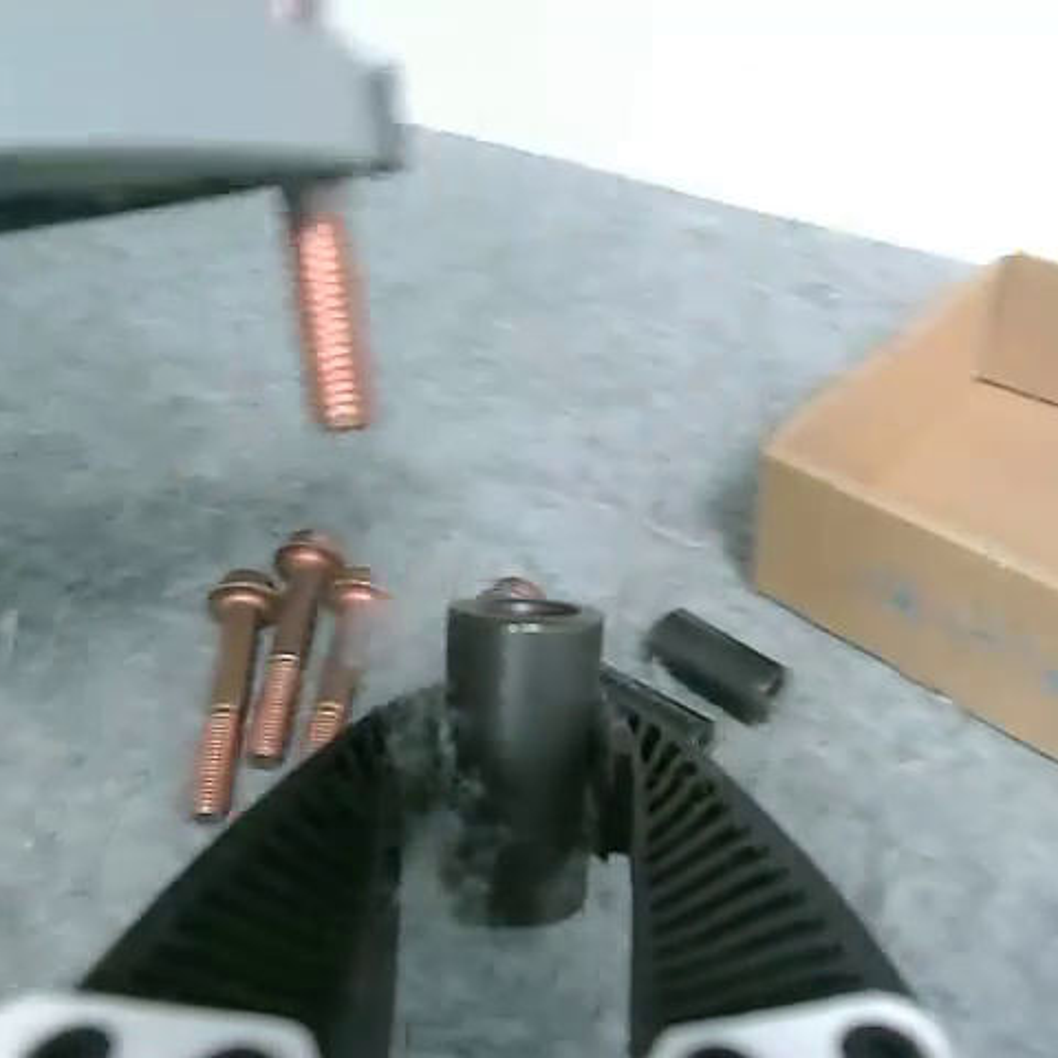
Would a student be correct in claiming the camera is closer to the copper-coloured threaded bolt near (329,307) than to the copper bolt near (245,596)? yes
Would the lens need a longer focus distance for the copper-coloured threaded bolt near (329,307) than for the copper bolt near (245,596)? no
